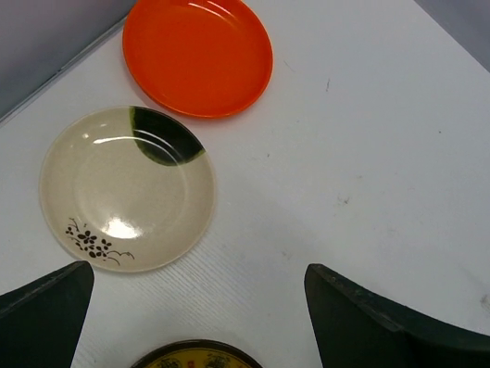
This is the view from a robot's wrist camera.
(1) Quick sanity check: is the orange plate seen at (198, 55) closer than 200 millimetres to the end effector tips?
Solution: no
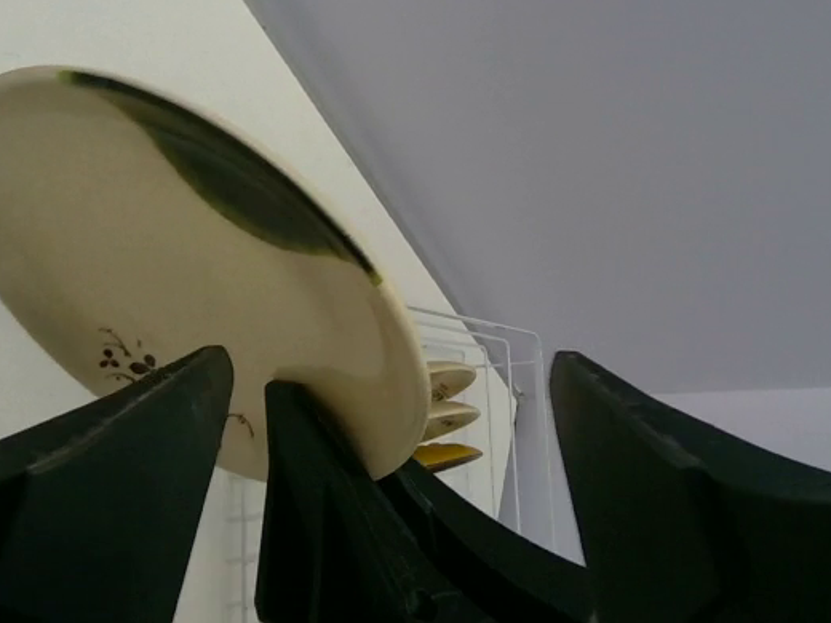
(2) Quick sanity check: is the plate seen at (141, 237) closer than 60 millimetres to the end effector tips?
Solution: no
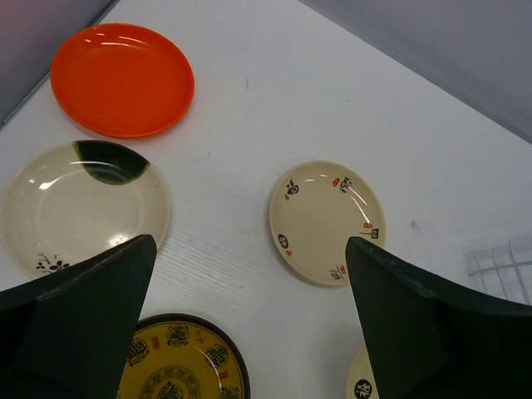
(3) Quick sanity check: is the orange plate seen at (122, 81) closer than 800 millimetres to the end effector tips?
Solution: yes
